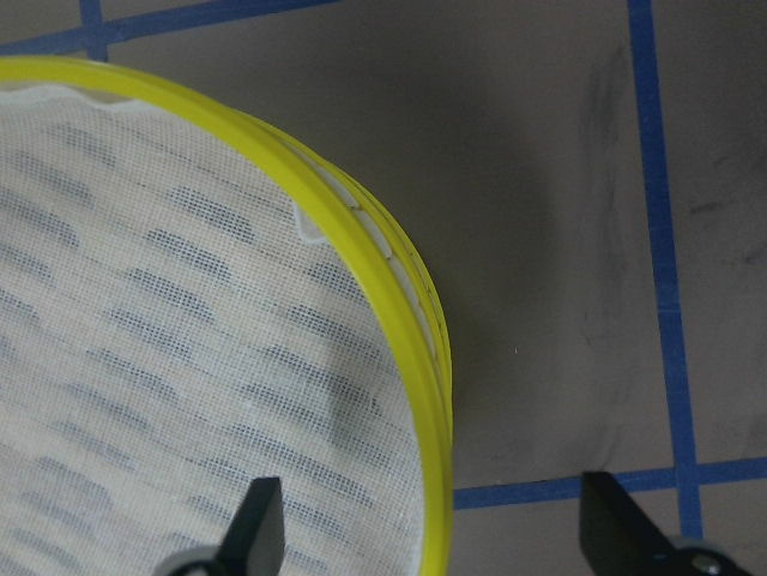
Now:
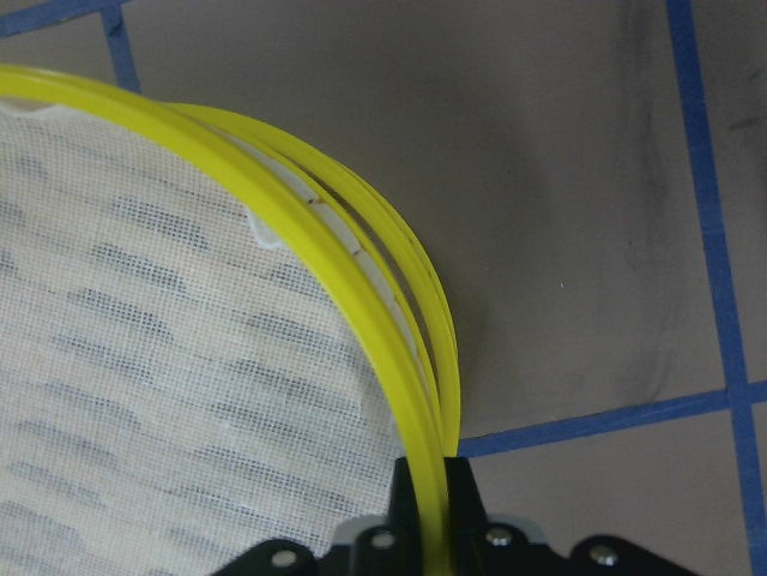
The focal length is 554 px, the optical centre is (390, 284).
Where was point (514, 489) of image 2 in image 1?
[456, 548]
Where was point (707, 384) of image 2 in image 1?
[655, 461]
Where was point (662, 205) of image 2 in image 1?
[619, 281]
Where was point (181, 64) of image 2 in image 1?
hidden
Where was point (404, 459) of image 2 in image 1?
moved
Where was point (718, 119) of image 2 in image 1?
[680, 201]
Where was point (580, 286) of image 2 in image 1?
[534, 353]
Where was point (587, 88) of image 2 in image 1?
[553, 161]
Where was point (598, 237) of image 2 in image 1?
[554, 307]
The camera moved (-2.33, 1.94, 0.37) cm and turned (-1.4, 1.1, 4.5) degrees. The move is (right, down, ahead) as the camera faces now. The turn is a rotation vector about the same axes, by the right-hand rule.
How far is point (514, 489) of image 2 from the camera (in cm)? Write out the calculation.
In image 1: (456, 548)
Lens distortion: small
Without the rotation = (456, 548) rotated by (1.4, -1.1, -4.5) degrees = (464, 526)
Shift in x = 464 - 514 = -50 px
Pixels from centre = 464 - 390 = 74 px
Depth = (focal length · move right - pixels from centre · move ahead) / shift = (554 · (-2.33) - 74 · 0.37) / (-50) = (-1290.82 - 27.38) / (-50) = -1318.2 / (-50) = 26.4 cm
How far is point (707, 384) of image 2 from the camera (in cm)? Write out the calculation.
In image 1: (655, 461)
Lens distortion: small
Without the rotation = (655, 461) rotated by (1.4, -1.1, -4.5) degrees = (653, 424)
Shift in x = 653 - 707 = -54 px
Pixels from centre = 653 - 390 = 263 px
Depth = (focal length · move right - pixels from centre · move ahead) / shift = (554 · (-2.33) - 263 · 0.37) / (-54) = (-1290.82 - 97.31) / (-54) = -1388.13 / (-54) = 25.7 cm
